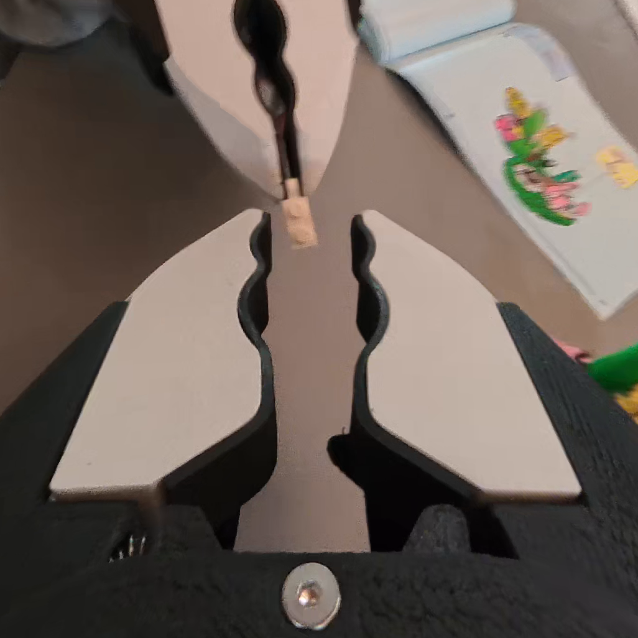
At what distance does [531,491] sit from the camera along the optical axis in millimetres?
67

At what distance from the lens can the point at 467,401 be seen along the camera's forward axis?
78mm

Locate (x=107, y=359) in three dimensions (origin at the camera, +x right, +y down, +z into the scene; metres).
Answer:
(-0.034, 0.006, 0.083)

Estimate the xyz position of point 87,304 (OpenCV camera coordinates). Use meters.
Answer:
(-0.091, -0.008, 0.200)

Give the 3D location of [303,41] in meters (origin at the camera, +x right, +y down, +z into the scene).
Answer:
(-0.004, -0.089, 0.148)

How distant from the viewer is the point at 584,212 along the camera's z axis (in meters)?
0.29

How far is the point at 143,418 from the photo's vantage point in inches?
2.95

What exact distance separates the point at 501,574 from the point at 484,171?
0.26m

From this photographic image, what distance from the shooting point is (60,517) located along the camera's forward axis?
64 millimetres

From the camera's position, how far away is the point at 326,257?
9.24 inches

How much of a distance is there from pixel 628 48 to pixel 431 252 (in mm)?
392

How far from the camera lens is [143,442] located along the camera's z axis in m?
0.07

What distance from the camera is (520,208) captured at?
0.28 m

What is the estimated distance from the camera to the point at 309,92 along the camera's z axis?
147 millimetres
